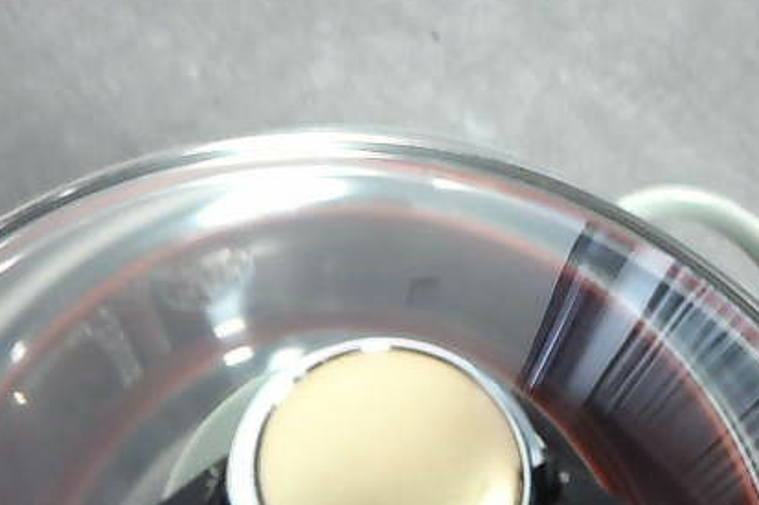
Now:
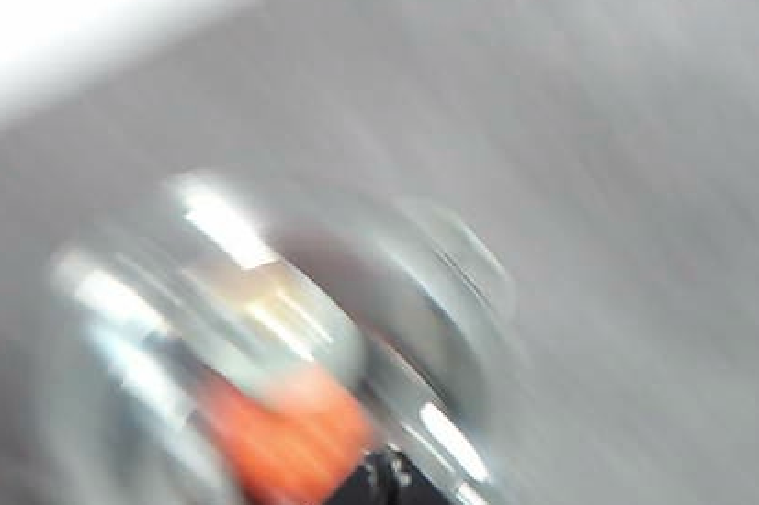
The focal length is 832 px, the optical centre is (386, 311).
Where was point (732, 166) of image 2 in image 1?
out of view
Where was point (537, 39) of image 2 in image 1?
out of view
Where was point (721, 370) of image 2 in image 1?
out of view
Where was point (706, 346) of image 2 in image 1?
out of view
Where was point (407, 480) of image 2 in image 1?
on the gripper
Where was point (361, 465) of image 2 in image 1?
on the gripper
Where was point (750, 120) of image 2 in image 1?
out of view
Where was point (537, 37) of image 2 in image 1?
out of view
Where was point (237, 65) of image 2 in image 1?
out of view
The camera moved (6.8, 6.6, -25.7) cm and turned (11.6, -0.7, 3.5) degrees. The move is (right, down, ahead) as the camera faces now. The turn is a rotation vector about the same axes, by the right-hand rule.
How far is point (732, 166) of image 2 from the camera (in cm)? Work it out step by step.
In image 1: out of view, so can't triangulate
Depth ≈ 73.1 cm
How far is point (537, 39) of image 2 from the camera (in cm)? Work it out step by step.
In image 1: out of view, so can't triangulate
Depth ≈ 82.7 cm
